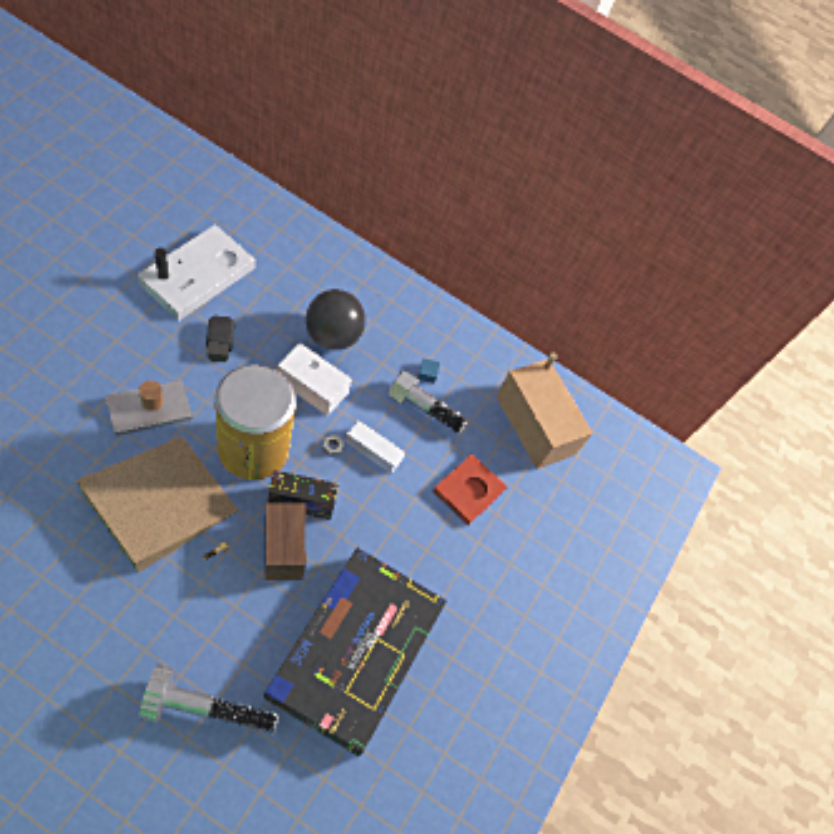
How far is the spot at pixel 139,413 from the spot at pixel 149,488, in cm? 9
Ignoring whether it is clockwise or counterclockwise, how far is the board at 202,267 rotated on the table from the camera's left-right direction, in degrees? 48
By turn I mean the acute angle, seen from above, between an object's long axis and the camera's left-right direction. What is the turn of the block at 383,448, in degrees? 33
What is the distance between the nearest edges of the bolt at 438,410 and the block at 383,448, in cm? 5
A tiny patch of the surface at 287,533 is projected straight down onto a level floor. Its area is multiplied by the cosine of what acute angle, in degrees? 0
